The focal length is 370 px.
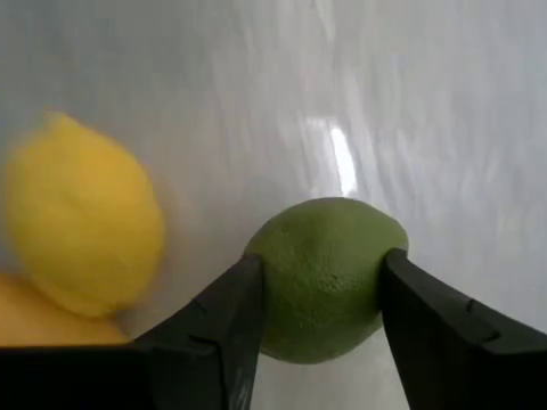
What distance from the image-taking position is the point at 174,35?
6.43 inches

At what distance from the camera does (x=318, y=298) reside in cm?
9.5

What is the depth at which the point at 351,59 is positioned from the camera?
163mm

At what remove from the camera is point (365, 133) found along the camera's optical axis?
0.16 metres

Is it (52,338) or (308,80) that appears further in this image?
(308,80)

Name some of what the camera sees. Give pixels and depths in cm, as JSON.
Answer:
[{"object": "green lime", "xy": [323, 273], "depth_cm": 9.6}]

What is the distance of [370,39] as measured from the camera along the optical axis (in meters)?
0.16

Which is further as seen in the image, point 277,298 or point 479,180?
point 479,180

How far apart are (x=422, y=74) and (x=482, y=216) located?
0.224ft

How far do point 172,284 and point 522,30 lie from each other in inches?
7.53

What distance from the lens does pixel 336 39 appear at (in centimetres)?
16.3

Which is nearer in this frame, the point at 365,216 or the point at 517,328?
the point at 517,328

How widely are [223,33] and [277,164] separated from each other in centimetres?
6.2

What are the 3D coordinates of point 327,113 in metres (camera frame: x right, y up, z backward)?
(0.024, 0.040, -0.162)

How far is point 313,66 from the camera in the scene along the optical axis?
163 millimetres

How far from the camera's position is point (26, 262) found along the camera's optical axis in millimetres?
122

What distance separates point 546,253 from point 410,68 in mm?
101

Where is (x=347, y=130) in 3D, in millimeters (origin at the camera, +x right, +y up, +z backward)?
(32, 32, -161)
